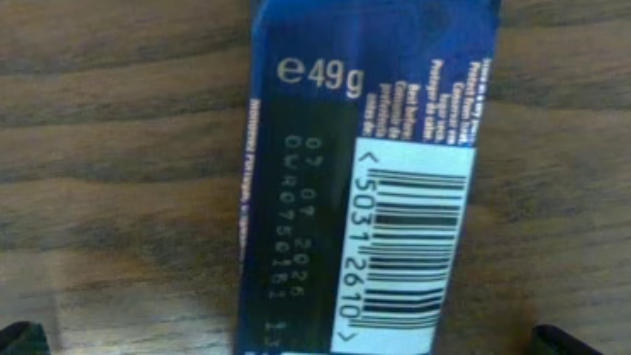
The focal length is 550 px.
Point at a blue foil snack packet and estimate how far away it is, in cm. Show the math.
Location: (372, 41)
Edge pixels: (241, 198), (464, 203)
Size in the image = sqrt((464 - 241)**2 + (203 - 198)**2) = 223 px
True size ~ 3.1 cm
Distance = focal length * true size / size in the image = 550 * 3.1 / 223 = 7.6 cm
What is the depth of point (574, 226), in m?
0.094
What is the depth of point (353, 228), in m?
0.075
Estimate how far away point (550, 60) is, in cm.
8.9
